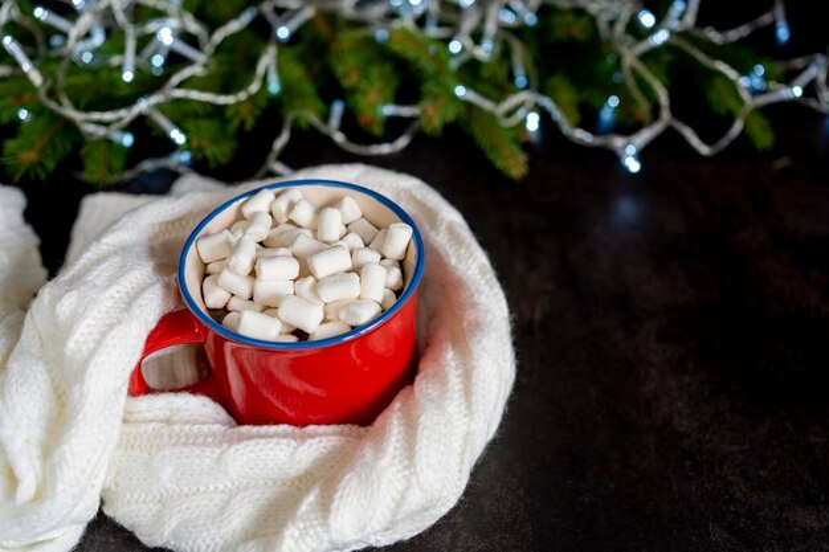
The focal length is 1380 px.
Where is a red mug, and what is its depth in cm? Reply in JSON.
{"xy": [298, 366], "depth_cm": 51.4}
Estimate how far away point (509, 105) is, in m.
0.730
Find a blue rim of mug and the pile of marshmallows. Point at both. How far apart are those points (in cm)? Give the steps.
Blue rim of mug: at (319, 342), depth ≈ 50.1 cm
Pile of marshmallows: at (302, 268), depth ≈ 53.7 cm
Difference in the image plane ≈ 2.9 cm
Depth difference = 53.7 − 50.1 = 3.6 cm
Straight-line distance = √(difference in the image plane² + depth difference²) = √(2.9² + 3.6²) = 4.6 cm
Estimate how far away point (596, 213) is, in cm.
70.5
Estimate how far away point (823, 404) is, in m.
0.599
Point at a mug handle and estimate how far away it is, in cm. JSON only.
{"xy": [170, 338], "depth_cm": 53.3}
